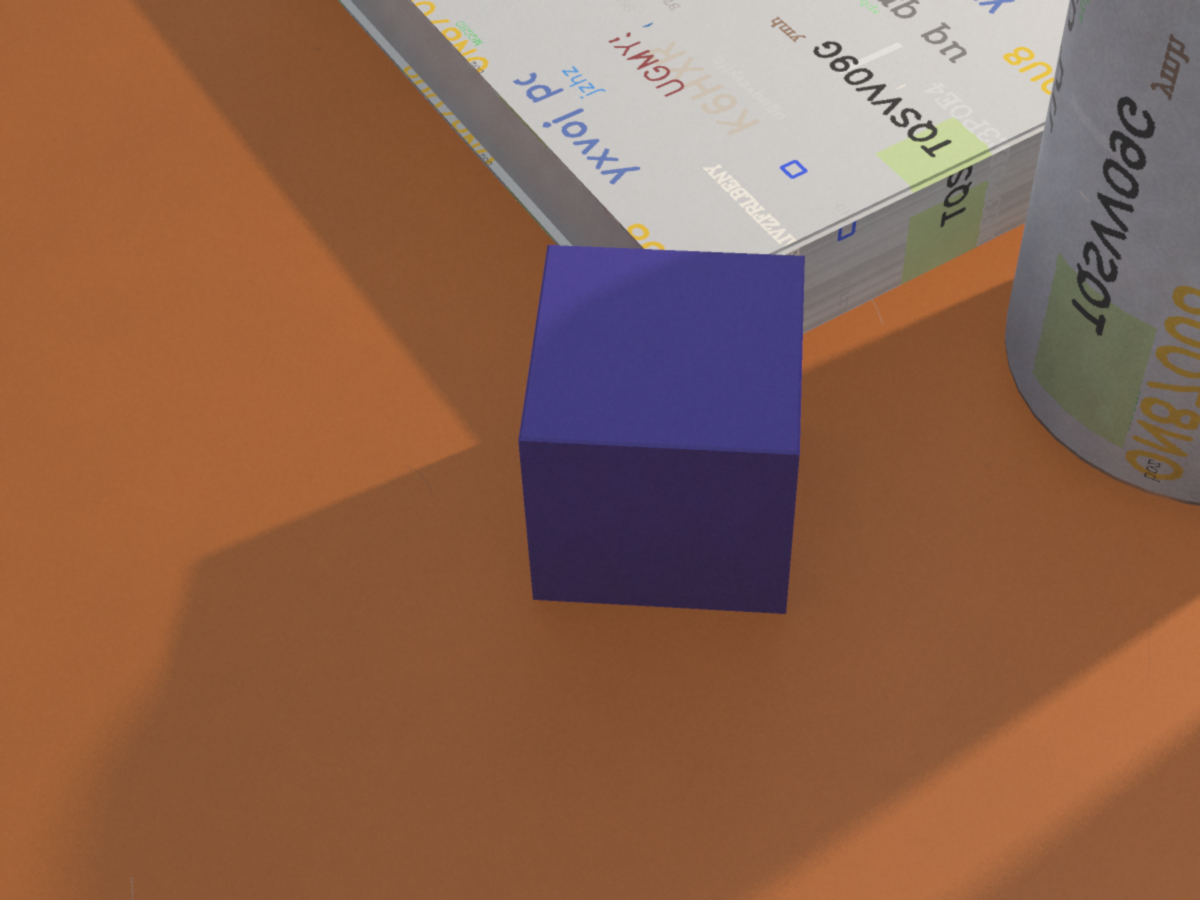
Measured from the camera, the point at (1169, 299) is 30.3 centimetres away.
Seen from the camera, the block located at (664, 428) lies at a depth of 29.7 centimetres.
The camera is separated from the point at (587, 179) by 36.1 centimetres.
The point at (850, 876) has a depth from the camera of 29.5 centimetres.
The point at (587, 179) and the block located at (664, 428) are 8.1 centimetres apart.
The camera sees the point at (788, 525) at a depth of 30.7 centimetres.
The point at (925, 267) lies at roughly 37.7 centimetres from the camera.
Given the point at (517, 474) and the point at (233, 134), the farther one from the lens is the point at (233, 134).
